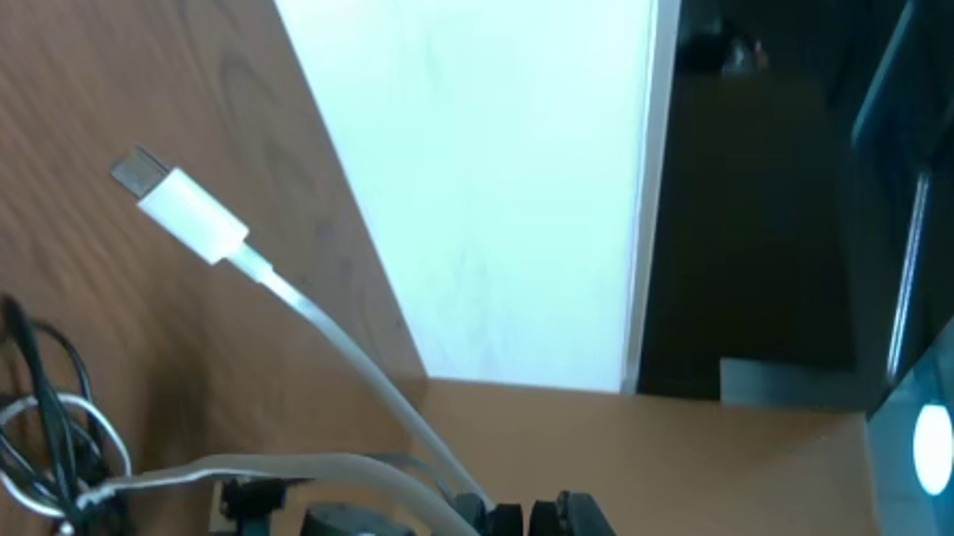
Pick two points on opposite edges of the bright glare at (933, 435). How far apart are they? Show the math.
Physical span ~ 34.5 cm
Endpoints: (933, 404), (933, 494)
Span in pixels = 494 - 404 = 90 px
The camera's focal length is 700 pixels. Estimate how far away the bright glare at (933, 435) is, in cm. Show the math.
Distance = focal length * physical span / span in pixels = 700 * 34.5 / 90 = 268.3 cm
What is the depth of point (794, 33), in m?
1.445
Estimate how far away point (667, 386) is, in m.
1.285
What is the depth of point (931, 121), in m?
1.682
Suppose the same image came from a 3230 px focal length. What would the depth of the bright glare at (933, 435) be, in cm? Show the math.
Distance = focal length * physical span / span in pixels = 3230 * 34.5 / 90 = 1238.2 cm
